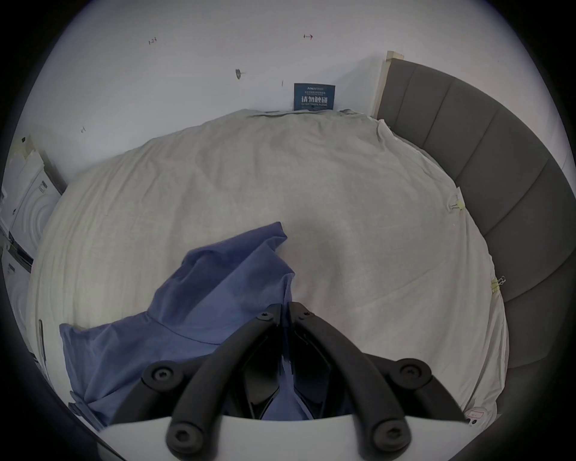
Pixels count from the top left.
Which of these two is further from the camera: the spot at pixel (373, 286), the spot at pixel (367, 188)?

The spot at pixel (367, 188)

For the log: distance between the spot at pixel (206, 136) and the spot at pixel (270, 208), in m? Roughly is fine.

Approx. 0.40 m

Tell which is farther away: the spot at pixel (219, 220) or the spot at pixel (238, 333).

The spot at pixel (219, 220)

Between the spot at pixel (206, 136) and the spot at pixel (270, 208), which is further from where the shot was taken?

The spot at pixel (206, 136)

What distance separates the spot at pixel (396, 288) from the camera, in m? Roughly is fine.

Approx. 0.19 m

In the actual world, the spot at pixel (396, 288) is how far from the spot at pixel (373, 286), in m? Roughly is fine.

Approx. 0.04 m

